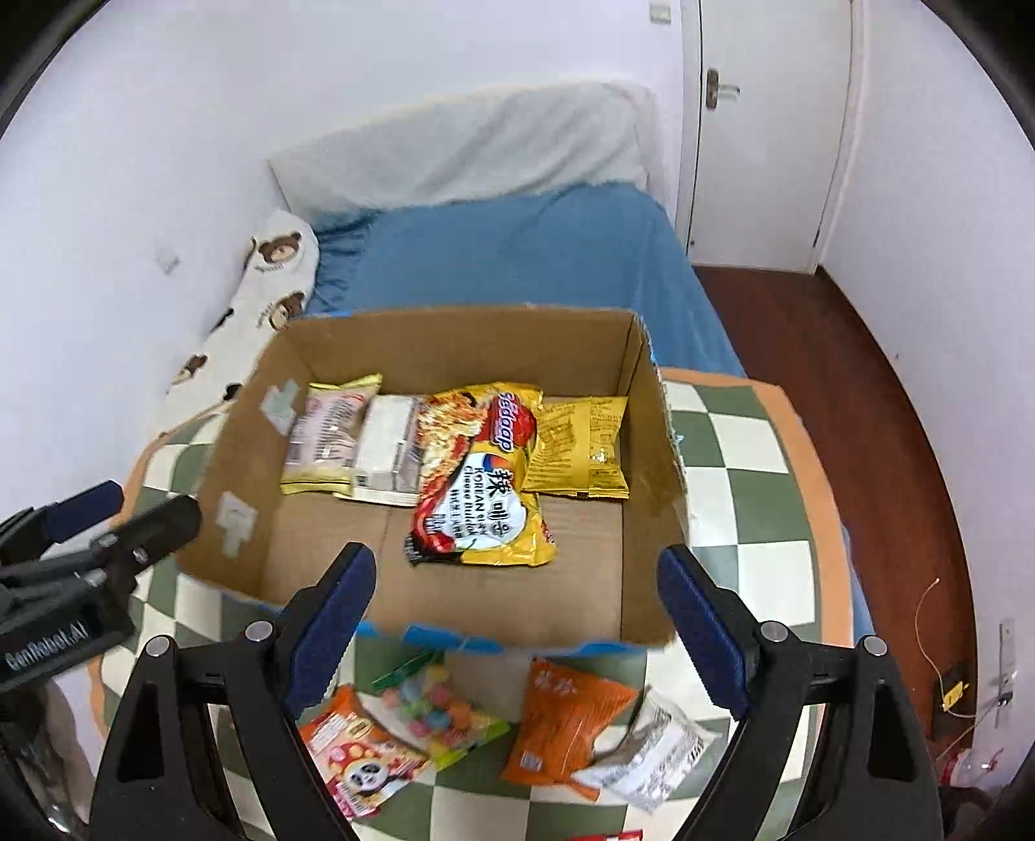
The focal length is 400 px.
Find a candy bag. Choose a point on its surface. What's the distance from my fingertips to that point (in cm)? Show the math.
Where the fingertips would meet: at (518, 551), depth ≈ 12.9 cm
Candy bag: at (576, 433), depth ≈ 33.3 cm
Ahead = object depth - fingertip depth = 33.3 - 12.9 = 20.4 cm
Right of the fingertips ≈ 5.0 cm
Down from the fingertips ≈ -4.3 cm
Total distance = sqrt(ahead^2 + right^2 + down^2) = sqrt(20.4^2 + 5.0^2 + (-4.3)^2) = 21.4 cm
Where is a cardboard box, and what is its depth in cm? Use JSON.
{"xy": [264, 544], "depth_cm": 30.9}
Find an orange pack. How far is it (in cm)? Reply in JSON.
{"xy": [569, 708], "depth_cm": 24.2}
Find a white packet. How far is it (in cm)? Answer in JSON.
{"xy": [663, 746], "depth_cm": 21.4}
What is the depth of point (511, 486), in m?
0.306
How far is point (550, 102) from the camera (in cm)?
105.0
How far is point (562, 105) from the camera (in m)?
1.058
